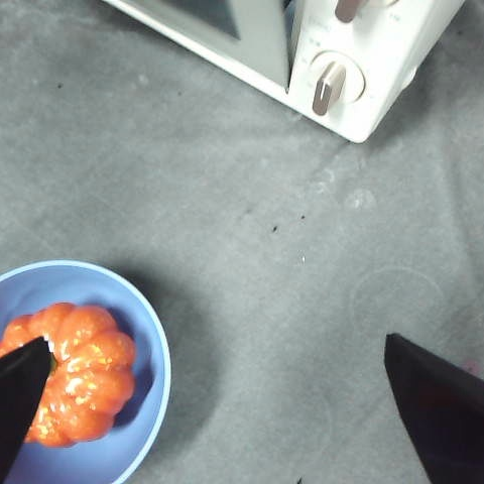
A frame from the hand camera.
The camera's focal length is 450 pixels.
As the camera sees it, are both 'the gripper isn't left of the orange pumpkin' and 'the orange pumpkin isn't right of the gripper' true?
yes
With x increasing rightward, is the step dx from the image centre to the blue bowl at <104, 461> positive?
no
Which way does the blue bowl at <104, 461> travel if it's shoved outward, away from the photo's middle, left or right?
left
Would a leftward sideways sweep of the gripper, in the camera's view, be the direction that could clip the orange pumpkin?
yes
